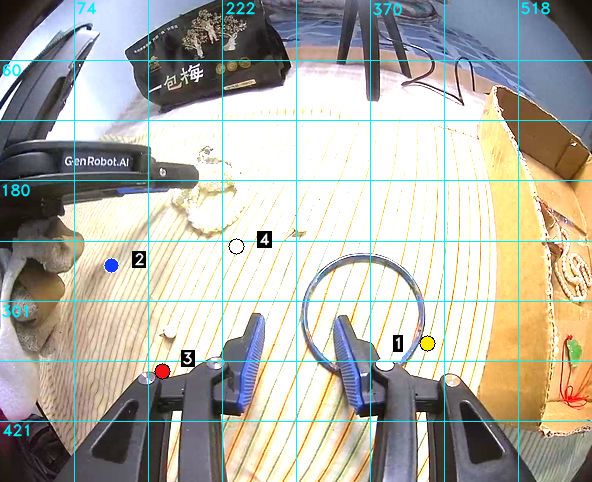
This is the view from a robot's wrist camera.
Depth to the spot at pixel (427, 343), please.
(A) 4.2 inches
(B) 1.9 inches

(A) 4.2 inches

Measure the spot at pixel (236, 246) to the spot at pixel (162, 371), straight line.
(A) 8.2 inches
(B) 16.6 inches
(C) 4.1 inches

(C) 4.1 inches

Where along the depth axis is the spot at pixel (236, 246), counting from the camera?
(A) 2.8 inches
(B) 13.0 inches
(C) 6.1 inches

(C) 6.1 inches

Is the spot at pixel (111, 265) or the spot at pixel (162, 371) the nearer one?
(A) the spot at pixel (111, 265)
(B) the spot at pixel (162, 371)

(B) the spot at pixel (162, 371)

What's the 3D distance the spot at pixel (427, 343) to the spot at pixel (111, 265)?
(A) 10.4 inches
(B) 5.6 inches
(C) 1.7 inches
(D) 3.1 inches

(A) 10.4 inches

